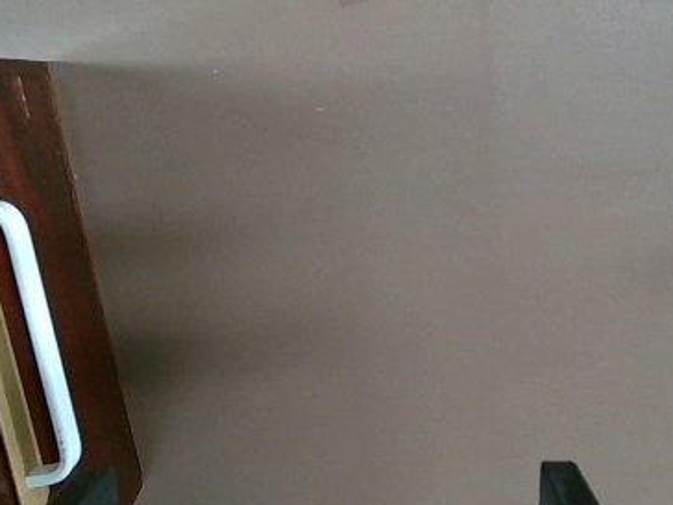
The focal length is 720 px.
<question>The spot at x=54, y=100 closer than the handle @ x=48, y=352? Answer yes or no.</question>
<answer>No.</answer>
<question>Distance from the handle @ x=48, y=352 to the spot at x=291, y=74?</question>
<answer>10.0 inches.</answer>
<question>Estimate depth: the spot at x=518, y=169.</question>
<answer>21.5 inches.</answer>
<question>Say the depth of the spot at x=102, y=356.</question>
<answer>22.1 inches.</answer>
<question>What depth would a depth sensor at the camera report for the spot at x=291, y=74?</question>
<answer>21.0 inches.</answer>
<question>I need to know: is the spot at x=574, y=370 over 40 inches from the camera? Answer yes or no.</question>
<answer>No.</answer>
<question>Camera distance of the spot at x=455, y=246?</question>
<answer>22.1 inches.</answer>
